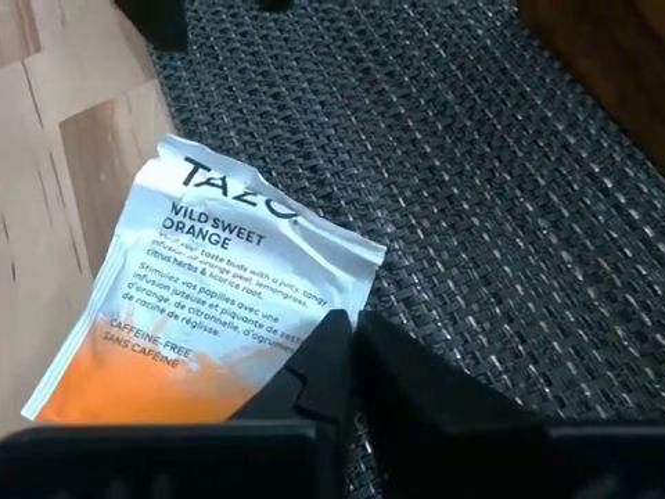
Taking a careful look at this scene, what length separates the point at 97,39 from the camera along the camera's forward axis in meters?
0.167

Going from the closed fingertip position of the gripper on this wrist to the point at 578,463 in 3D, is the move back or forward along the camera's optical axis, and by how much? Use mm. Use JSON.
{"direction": "back", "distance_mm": 74}

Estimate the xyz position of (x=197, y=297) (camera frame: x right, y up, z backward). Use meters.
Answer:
(-0.034, -0.012, -0.112)

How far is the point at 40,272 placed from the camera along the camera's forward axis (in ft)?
0.427

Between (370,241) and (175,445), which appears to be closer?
(175,445)

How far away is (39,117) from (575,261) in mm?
177

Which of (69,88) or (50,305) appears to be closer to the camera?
(50,305)

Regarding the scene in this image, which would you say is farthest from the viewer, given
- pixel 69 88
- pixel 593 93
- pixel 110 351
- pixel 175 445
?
pixel 69 88

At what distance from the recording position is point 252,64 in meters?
0.152

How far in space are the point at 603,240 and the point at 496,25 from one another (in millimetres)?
77

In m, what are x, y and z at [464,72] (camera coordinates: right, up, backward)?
(0.041, 0.054, -0.139)

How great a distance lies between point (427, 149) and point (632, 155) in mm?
54

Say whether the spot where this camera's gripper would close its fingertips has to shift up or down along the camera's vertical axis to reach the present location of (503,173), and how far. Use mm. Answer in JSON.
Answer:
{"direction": "up", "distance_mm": 40}

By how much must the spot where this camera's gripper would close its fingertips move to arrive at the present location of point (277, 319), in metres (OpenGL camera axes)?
(-0.020, 0.002, 0.000)

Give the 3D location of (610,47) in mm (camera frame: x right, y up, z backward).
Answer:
(78, 57, -128)

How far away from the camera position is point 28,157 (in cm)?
14.8

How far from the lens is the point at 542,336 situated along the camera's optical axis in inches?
4.23

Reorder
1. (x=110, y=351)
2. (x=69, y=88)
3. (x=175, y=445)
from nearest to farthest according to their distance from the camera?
(x=175, y=445), (x=110, y=351), (x=69, y=88)

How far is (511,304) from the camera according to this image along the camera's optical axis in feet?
0.365

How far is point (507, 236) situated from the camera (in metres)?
0.118

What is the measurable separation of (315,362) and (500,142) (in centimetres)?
8.9

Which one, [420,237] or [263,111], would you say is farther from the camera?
[263,111]

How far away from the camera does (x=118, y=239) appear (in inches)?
4.77

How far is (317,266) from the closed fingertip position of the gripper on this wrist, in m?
0.019

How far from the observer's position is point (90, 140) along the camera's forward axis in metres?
0.148

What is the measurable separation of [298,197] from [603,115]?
89mm

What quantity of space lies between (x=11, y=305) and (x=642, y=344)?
16.7 centimetres
